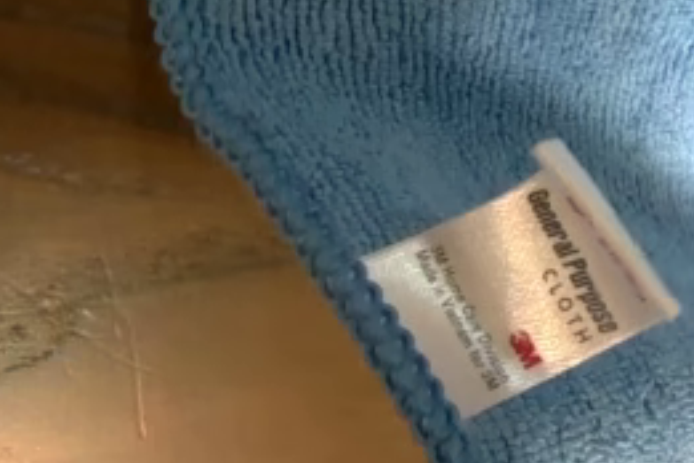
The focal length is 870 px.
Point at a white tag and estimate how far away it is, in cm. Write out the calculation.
Pixel: (525, 302)
Edges: (470, 210), (570, 365)
Apparent size = √((570 - 470)² + (365 - 210)²) = 184 px
Real size ≈ 2.9 cm
Depth = focal length · real size / apparent size = 870 · 2.9 / 184 = 13.7 cm
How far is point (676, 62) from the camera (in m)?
0.145
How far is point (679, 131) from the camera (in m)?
0.152
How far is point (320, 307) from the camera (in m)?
0.134
